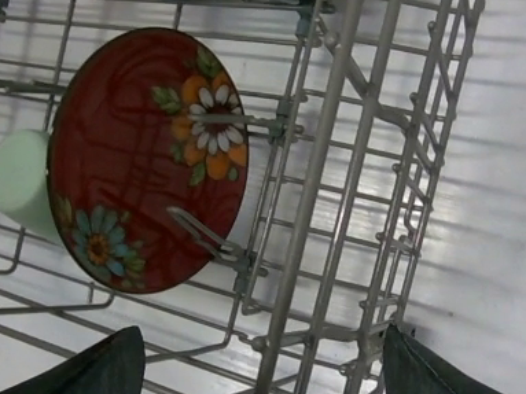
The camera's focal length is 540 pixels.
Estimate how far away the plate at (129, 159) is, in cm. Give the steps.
Real span ≈ 15.3 cm
Edge pixels: (135, 293), (159, 29)
Span in pixels = √((159 − 135)² + (293 − 29)²) = 265 px
Distance = focal length × real span ÷ span in pixels = 540 × 15.3 ÷ 265 = 31.2 cm
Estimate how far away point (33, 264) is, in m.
0.516
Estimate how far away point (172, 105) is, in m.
0.327
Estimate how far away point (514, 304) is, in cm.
35.6
